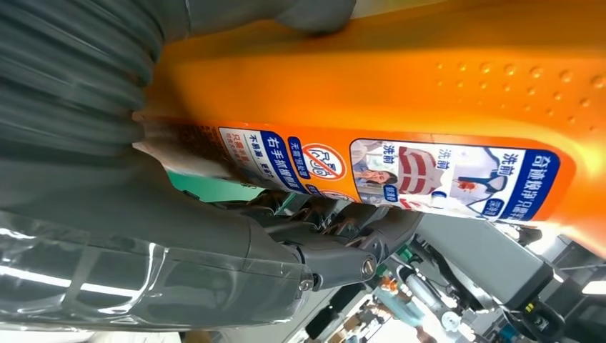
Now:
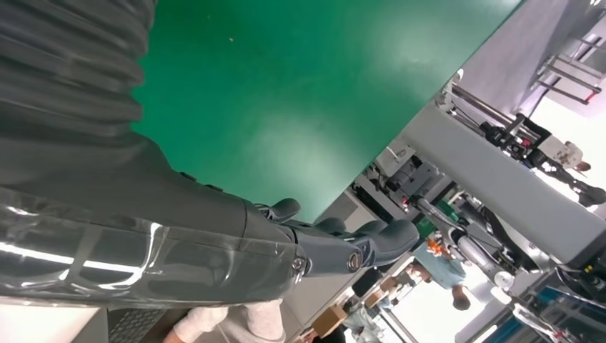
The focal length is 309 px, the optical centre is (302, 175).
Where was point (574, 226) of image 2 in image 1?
[511, 265]
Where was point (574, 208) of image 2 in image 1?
[512, 247]
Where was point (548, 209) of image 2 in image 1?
[488, 248]
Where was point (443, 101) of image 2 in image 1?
hidden
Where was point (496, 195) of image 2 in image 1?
[439, 232]
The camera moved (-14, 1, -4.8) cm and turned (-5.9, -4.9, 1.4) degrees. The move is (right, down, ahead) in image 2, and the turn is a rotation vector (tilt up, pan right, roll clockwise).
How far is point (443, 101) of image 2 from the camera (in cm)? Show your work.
Match in image 1: hidden, so can't triangulate
Estimated depth ~ 150.4 cm
